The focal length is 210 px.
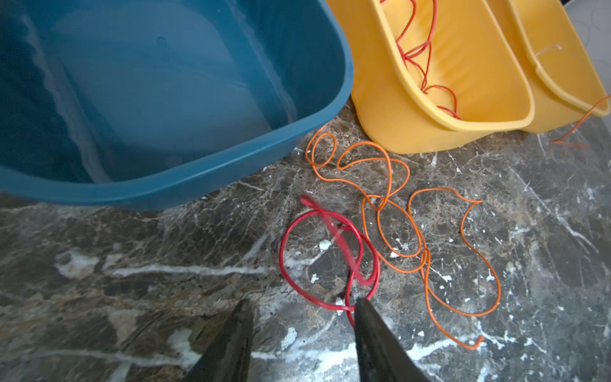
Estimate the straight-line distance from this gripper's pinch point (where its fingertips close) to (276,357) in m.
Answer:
0.05

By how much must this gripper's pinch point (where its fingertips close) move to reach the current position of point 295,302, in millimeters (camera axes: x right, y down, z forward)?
(-4, 17, 44)

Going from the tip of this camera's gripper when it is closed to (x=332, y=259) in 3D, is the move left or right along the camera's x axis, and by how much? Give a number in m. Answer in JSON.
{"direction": "right", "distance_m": 0.022}

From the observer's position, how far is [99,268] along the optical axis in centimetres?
11.0

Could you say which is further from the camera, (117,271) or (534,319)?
(534,319)

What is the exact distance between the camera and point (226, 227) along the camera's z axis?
0.449 feet

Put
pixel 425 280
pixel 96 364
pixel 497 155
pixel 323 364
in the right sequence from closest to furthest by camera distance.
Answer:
pixel 96 364 < pixel 323 364 < pixel 425 280 < pixel 497 155

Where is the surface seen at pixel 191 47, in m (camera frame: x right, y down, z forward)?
(-0.083, -0.099, 0.159)

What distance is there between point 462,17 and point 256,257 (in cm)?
31.4

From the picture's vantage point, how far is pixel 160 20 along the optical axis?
157 millimetres

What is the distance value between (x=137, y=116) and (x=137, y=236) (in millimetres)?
69

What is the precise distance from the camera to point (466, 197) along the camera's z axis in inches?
8.84

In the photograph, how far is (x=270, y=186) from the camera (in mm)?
154

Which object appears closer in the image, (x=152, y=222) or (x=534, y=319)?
(x=152, y=222)

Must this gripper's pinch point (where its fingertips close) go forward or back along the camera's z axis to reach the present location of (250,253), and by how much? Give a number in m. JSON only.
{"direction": "forward", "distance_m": 0.043}

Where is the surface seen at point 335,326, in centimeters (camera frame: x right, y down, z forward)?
(2.2, 8.5, 14.3)

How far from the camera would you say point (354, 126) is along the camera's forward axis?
19.9 centimetres

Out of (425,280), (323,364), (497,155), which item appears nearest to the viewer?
(323,364)

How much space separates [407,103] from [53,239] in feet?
0.70

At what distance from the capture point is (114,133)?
0.413 feet

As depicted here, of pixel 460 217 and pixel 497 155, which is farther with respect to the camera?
pixel 497 155

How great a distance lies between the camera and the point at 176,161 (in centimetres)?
13.5

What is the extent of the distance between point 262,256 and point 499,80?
27.3cm

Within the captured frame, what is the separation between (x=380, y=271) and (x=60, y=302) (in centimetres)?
18.7

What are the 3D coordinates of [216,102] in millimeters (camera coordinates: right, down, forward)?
(-62, -59, 154)

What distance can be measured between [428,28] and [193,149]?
30.7 cm

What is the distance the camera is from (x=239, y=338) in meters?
0.07
